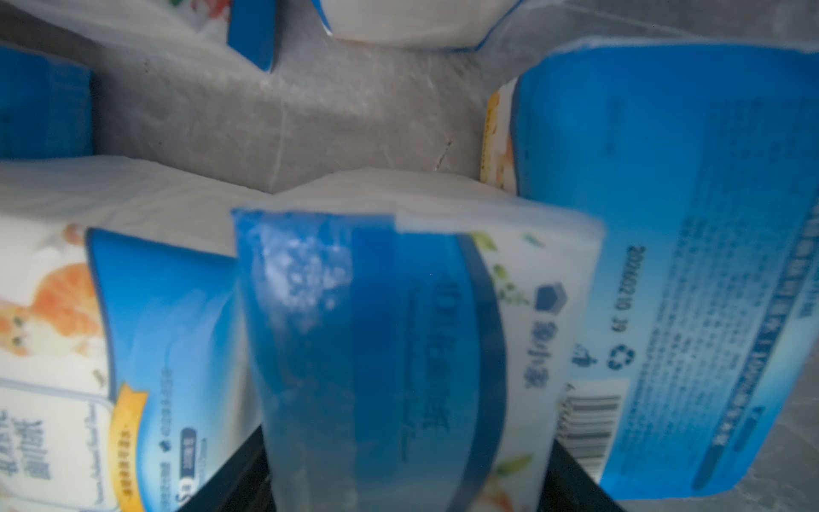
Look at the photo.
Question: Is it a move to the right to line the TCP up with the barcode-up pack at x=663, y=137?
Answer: Yes.

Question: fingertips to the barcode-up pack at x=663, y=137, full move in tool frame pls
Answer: Right 5.8 cm; up 8.0 cm; forward 0.6 cm.

